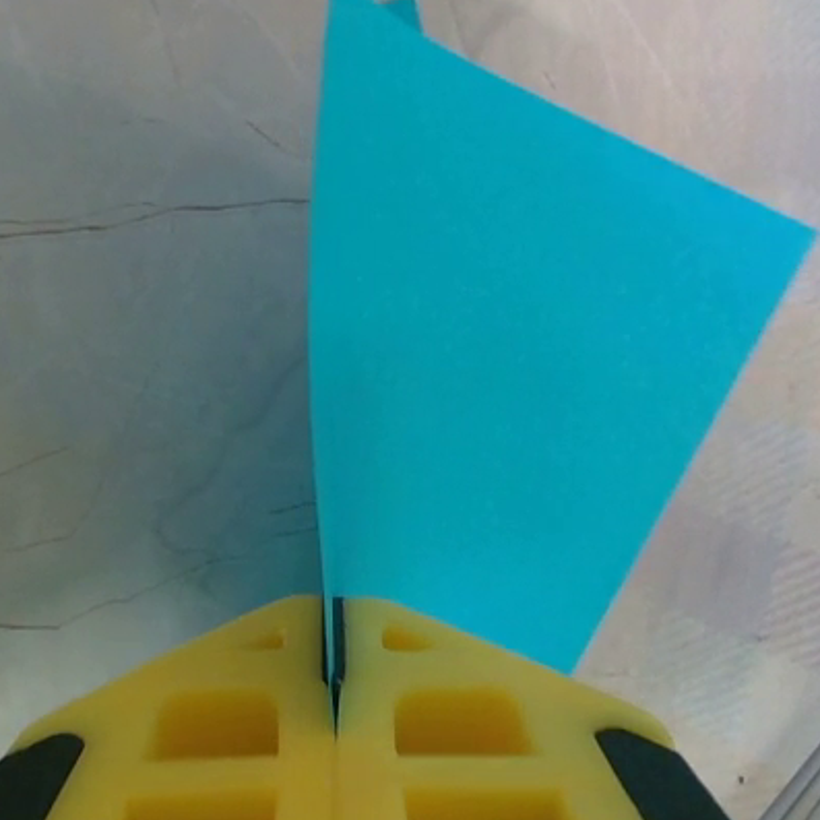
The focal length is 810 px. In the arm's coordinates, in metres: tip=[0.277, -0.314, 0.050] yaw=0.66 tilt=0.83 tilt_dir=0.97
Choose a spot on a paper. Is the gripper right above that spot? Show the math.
Paper: pixel (507, 376)
Spot straight below the gripper: (171, 553)
Gap right in the picture ≈ 0.050 m
Gap up in the picture ≈ 0.021 m
Picture right, in the arm's axes = (cos(yaw), sin(yaw)) = (cos(0.66), sin(0.66)) = (0.790, 0.613)
Picture up, in the arm's axes = (-sin(yaw), cos(yaw)) = (-0.613, 0.790)
Move = gap right * picture right + gap up * picture up = 0.050 * (0.790, 0.613) + 0.021 * (-0.613, 0.790) = (0.027, 0.047) m
New position = tip + move = (0.277, -0.314) + (0.027, 0.047) = (0.304, -0.267) m
Distance to move = sqrt(0.027^2 + 0.047^2) = 0.054 m
Lined up (within 0.02 m)? 0.054 >= 0.02, so no
